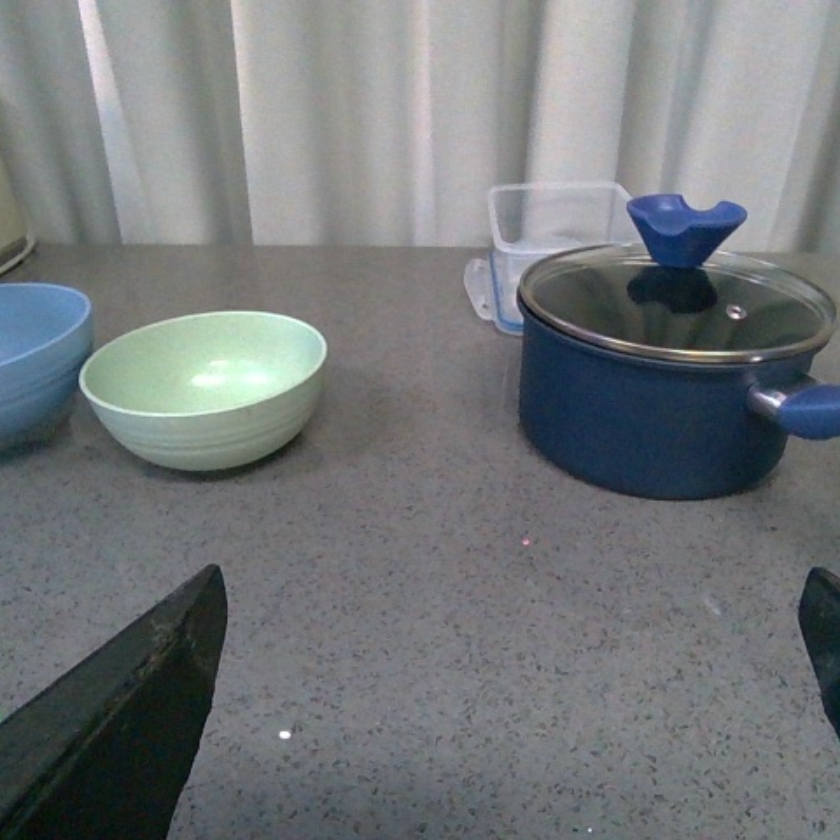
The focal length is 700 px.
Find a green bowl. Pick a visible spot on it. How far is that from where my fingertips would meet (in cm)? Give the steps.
Where the fingertips would meet: pixel (498, 584), depth ≈ 10.0 cm
Green bowl: pixel (210, 389), depth ≈ 44.7 cm
Forward = object depth − fingertip depth = 44.7 − 10.0 = 34.7 cm
Right of the fingertips ≈ -15.7 cm
Down from the fingertips ≈ -4.8 cm
Straight-line distance = √(forward² + right² + down²) = √(34.7² + (-15.7)² + (-4.8)²) = 38.4 cm
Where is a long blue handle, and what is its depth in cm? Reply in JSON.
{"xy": [821, 412], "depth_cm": 30.0}
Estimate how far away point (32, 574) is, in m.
0.322
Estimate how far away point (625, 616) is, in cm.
30.0
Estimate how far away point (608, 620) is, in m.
0.298
